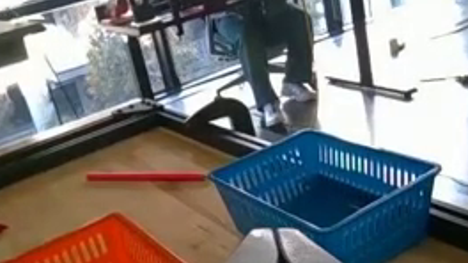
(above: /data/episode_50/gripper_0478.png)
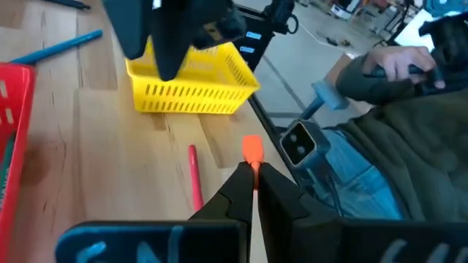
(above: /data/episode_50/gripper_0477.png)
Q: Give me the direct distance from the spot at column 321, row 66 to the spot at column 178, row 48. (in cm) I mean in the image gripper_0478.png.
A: approx 95 centimeters
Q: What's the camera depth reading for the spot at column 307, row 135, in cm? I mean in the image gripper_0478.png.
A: I'd say 52 centimeters.
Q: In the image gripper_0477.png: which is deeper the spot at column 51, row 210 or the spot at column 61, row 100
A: Farther: the spot at column 61, row 100
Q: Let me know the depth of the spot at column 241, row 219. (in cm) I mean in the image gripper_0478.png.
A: Looks like 46 centimeters.
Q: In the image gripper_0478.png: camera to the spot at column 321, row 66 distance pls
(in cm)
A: 381 centimeters from the camera.
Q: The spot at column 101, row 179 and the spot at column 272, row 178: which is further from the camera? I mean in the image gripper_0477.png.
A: The spot at column 101, row 179, I'd say.
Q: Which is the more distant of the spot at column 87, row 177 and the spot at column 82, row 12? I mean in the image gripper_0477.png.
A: The more distant is the spot at column 82, row 12.
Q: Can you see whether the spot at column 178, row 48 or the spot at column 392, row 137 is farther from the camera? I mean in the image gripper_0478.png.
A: The spot at column 178, row 48, it's more distant.
